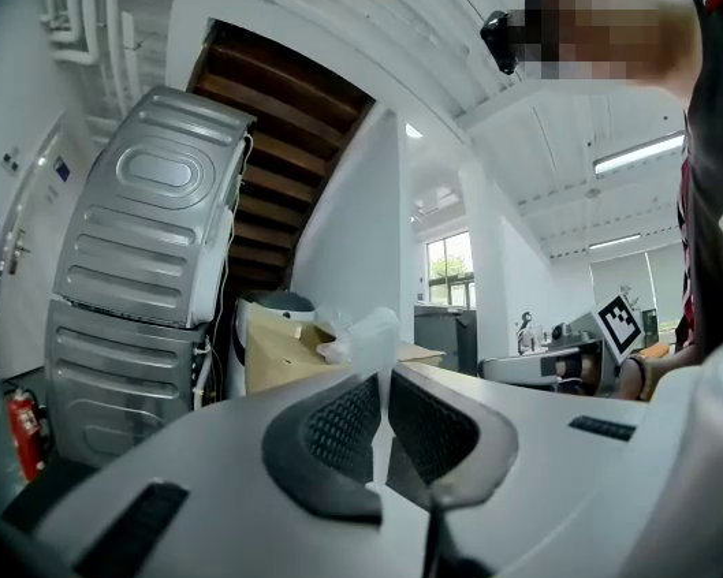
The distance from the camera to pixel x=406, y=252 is 104.0 cm.
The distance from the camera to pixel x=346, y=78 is 93.8 cm.
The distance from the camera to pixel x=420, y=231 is 387.4 cm.
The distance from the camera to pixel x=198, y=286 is 56.7 cm.
